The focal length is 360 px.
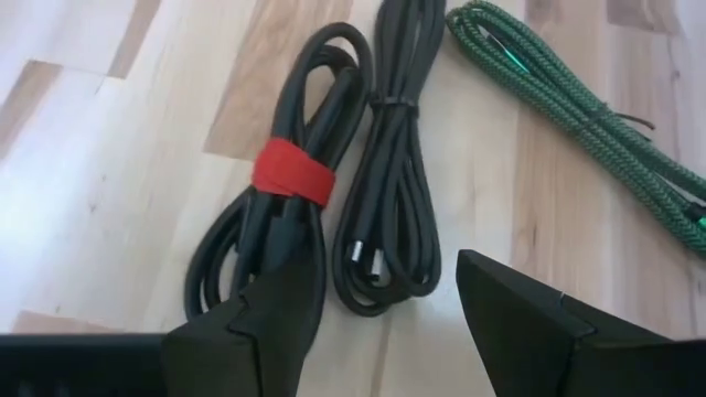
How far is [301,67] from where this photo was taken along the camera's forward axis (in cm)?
13.9

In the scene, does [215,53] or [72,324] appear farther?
[215,53]

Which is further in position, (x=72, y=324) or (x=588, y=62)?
(x=588, y=62)

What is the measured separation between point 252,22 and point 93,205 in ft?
0.35

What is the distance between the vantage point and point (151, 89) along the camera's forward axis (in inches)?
6.18

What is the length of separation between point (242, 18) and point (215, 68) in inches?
1.21

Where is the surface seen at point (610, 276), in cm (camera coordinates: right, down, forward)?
(10.6, 3.1, 14.6)

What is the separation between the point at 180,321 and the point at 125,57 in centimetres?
12.0

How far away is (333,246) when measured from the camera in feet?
0.43

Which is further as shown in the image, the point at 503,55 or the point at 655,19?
the point at 655,19

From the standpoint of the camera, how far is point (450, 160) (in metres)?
0.16

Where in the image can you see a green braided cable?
(563, 99)

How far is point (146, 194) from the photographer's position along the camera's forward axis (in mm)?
143

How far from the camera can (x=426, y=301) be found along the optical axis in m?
0.14

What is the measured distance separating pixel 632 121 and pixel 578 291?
89 mm

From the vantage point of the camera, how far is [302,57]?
0.14 metres

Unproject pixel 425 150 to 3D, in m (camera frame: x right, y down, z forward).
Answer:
(0.031, -0.022, 0.157)

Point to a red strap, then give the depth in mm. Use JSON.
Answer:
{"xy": [293, 171], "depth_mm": 123}

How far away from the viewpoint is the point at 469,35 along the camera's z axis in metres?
0.17
